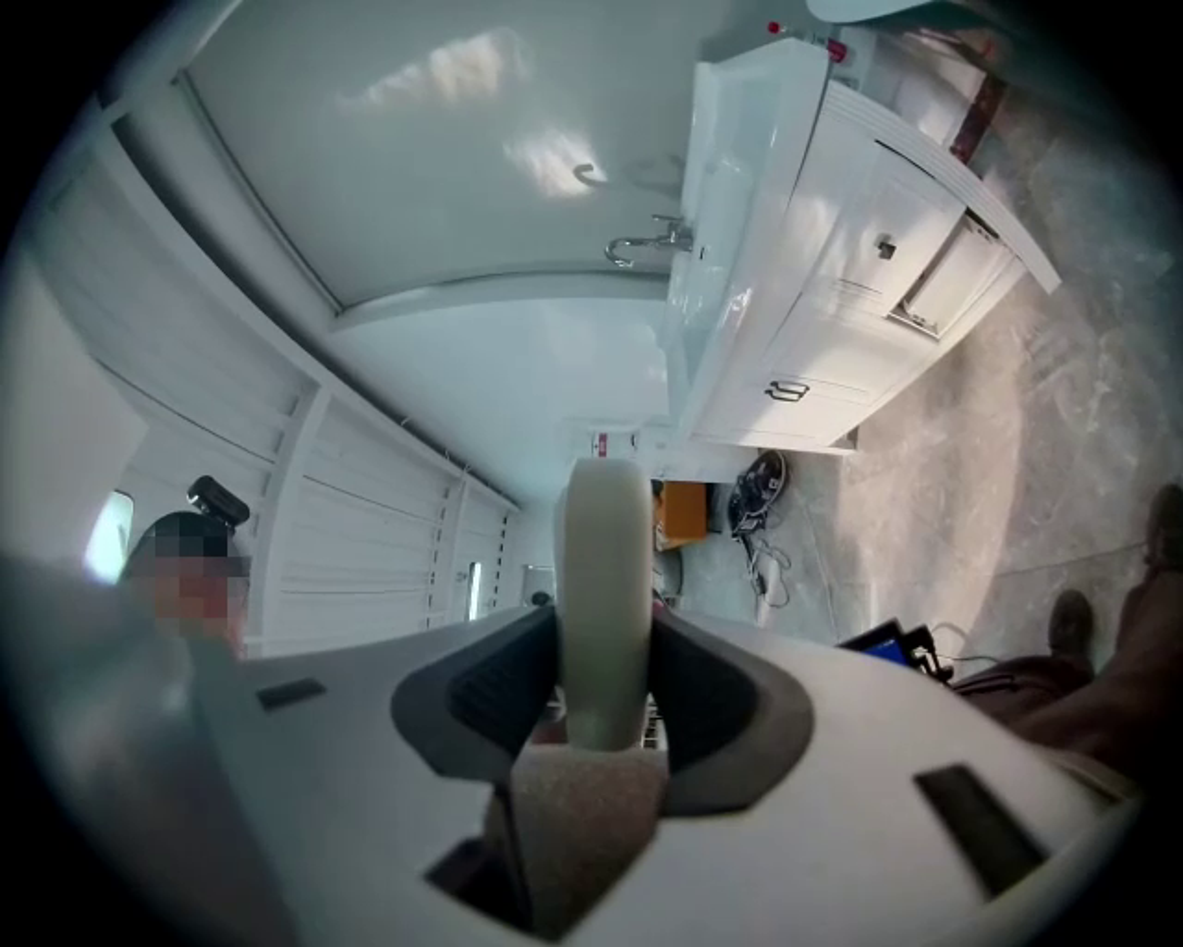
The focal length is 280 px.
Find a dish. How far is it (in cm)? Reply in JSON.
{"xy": [605, 555], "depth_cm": 9.2}
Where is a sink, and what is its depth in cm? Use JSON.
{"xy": [732, 276], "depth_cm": 39.5}
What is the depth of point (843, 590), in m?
0.885
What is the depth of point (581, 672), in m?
0.085
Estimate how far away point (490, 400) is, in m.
1.736
